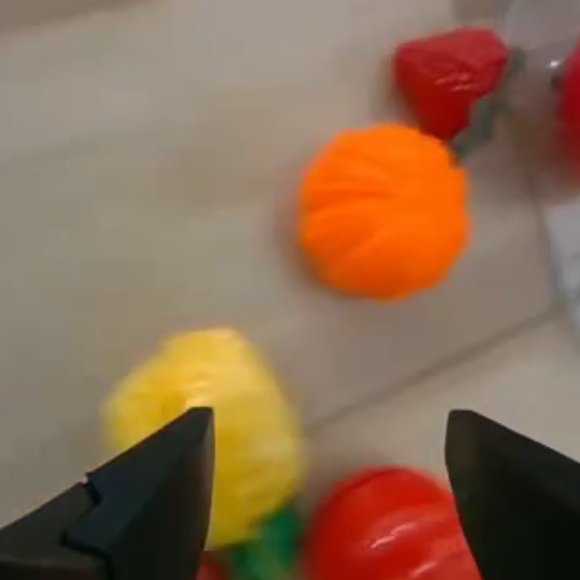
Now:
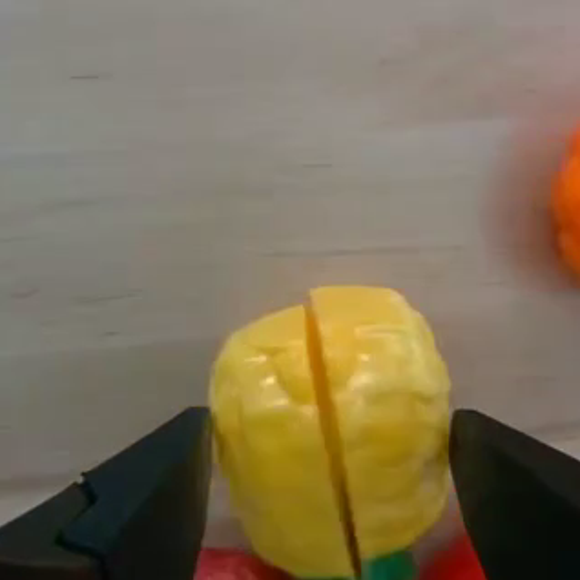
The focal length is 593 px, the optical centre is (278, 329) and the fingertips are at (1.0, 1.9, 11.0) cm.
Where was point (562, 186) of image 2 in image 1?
[303, 232]
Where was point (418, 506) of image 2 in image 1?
[275, 477]
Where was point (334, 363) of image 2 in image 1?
[193, 393]
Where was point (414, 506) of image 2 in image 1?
[272, 477]
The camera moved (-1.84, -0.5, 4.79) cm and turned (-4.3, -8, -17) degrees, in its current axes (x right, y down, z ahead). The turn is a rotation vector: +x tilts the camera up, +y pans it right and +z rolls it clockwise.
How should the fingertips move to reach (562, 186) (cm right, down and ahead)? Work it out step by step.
Same point in image 1: (303, 232)
Lens distortion: small
With the camera's turn undone = (303, 232) rotated by (4.3, 8, 17) degrees = (422, 208)
Disparity in x = 422 - 562 = -140 px
Pixels from centre = 422 - 278 = 144 px
Depth = (focal length * move right - pixels from centre * move ahead) / disparity = (593 * (-1.84) - 144 * 4.79) / (-140) = (-1091.12 - 689.76) / (-140) = -1780.88 / (-140) = 12.7 cm
Right of the camera = (x - centre x) * depth / focal length = (562 - 278) * 12.7 / 593 = 6.1 cm
Down from the camera = (y - centre y) * depth / focal length = (186 - 329) * 12.7 / 593 = -3.1 cm
From the fingertips = (right, down, depth) - fingertips = (6.1, -3.1, 12.7) - (1.0, 1.9, 11.0) = (5.1, -5.0, 1.7) cm
Between the fingers? no
